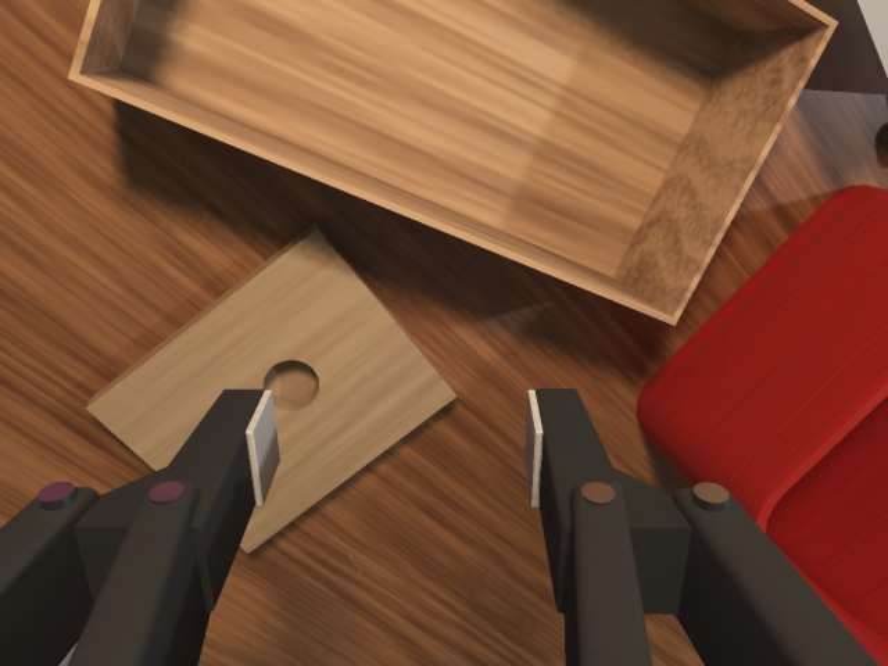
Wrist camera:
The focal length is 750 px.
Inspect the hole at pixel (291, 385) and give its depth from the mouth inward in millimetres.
10
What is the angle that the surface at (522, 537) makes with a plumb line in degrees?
90
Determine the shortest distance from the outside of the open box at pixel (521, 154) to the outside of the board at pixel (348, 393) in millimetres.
20
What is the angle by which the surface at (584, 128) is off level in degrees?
0
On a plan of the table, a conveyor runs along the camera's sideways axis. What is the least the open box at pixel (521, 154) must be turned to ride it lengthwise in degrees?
24
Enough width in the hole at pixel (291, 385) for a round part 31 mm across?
no
